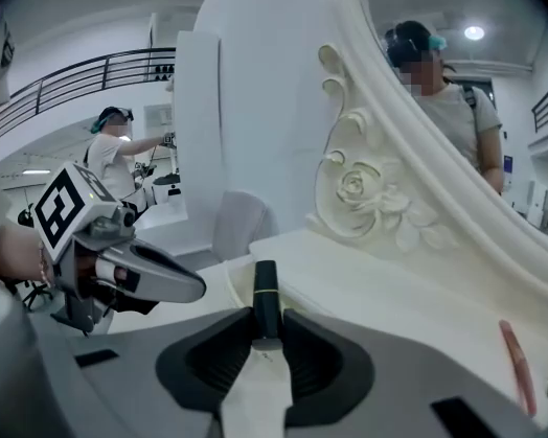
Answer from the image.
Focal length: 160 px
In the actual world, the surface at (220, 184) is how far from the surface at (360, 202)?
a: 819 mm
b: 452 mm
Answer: a
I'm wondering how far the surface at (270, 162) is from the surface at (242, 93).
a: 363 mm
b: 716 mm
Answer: a
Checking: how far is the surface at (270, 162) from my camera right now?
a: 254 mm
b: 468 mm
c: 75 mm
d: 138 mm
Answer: b
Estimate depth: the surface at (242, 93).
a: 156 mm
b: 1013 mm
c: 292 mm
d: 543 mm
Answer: d
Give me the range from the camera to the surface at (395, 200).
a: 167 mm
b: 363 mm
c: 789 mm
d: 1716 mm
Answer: a
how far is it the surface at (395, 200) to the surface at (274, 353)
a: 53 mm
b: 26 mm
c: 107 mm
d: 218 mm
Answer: d
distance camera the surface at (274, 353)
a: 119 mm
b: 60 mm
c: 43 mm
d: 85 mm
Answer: a
